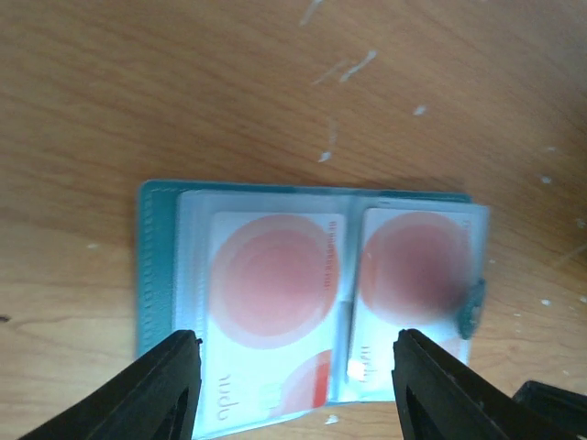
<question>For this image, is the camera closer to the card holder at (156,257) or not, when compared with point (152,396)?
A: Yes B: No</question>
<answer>B</answer>
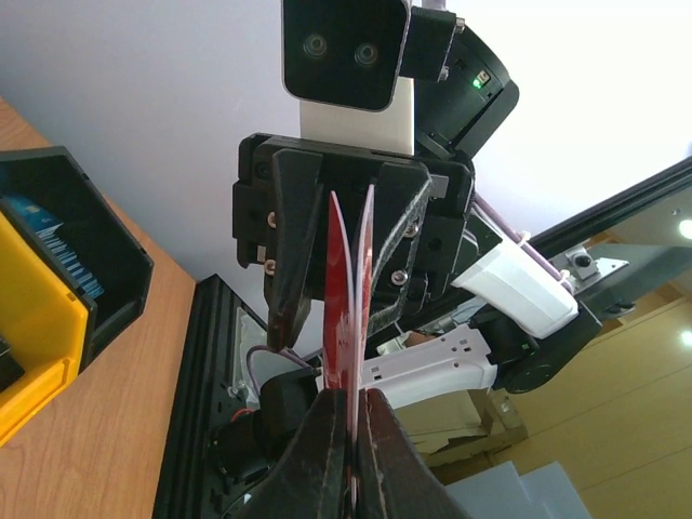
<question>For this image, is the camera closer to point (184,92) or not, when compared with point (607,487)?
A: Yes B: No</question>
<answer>A</answer>
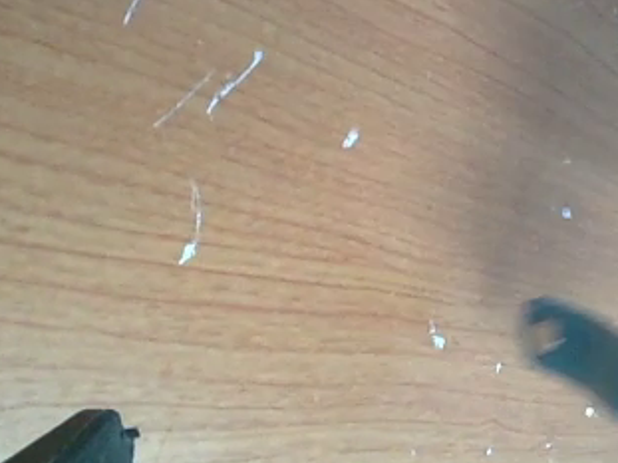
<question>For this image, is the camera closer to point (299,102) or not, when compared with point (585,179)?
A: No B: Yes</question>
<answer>B</answer>
